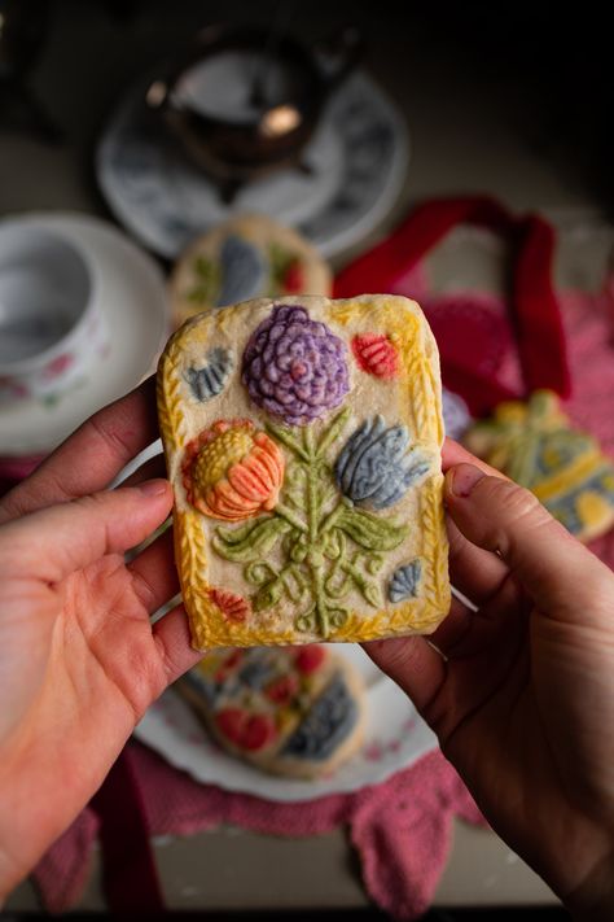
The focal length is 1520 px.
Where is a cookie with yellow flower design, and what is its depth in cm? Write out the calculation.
Position in the image: (306, 471)
Edge pixels: (295, 297), (316, 639)
Size in the image = √((316 − 295)² + (639 − 297)²) = 343 px
True size ≈ 10.4 cm
Distance = focal length × true size ÷ size in the image = 1520 × 10.4 ÷ 343 = 46.1 cm
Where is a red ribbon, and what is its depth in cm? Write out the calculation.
Position in the image: (523, 289)
Edge pixels: (404, 222), (570, 383)
Size in the image = √((570 − 404)² + (383 − 222)²) = 231 px
True size ≈ 9.8 cm
Distance = focal length × true size ÷ size in the image = 1520 × 9.8 ÷ 231 = 64.5 cm
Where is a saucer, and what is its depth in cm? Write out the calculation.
Position in the image: (285, 196)
Edge pixels: (101, 186), (407, 162)
Size in the image = √((407 − 101)² + (186 − 162)²) = 307 px
True size ≈ 13.7 cm
Distance = focal length × true size ÷ size in the image = 1520 × 13.7 ÷ 307 = 67.8 cm
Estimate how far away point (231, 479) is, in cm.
45.7
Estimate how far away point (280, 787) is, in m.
0.535
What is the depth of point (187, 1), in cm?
73.6
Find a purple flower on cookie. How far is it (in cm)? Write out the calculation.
Position in the image: (295, 366)
Edge pixels: (273, 309), (315, 418)
Size in the image = √((315 − 273)² + (418 − 309)²) = 117 px
True size ≈ 3.5 cm
Distance = focal length × true size ÷ size in the image = 1520 × 3.5 ÷ 117 = 45.5 cm
